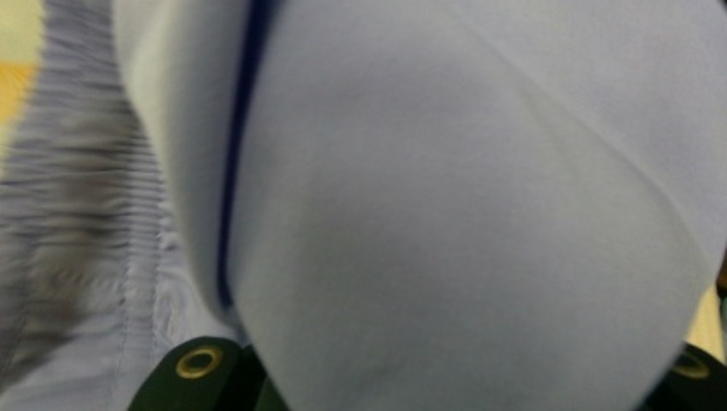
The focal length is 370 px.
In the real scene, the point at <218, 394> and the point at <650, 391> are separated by 7 centimeters, point to point.
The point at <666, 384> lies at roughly 6 centimeters from the camera.
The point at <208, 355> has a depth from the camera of 7 centimeters.
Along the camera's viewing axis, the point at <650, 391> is 6 centimeters out.
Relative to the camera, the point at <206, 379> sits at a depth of 6 centimeters.
